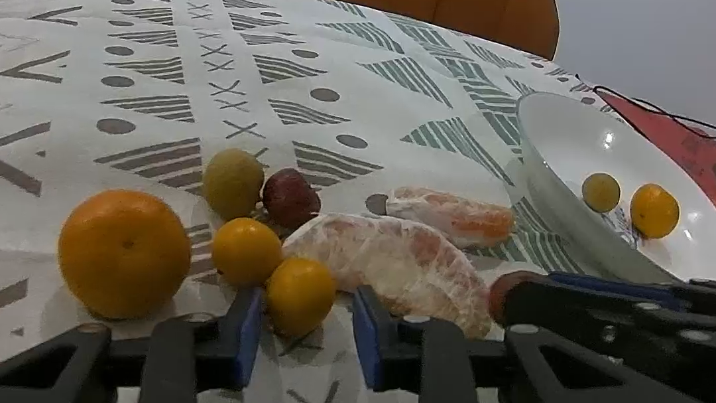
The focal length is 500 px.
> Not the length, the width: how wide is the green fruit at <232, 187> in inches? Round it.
~1 inch
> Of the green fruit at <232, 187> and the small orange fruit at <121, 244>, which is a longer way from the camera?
The green fruit
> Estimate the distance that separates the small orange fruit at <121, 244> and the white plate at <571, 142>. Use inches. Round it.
~13 inches
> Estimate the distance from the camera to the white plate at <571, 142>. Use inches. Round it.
~13 inches
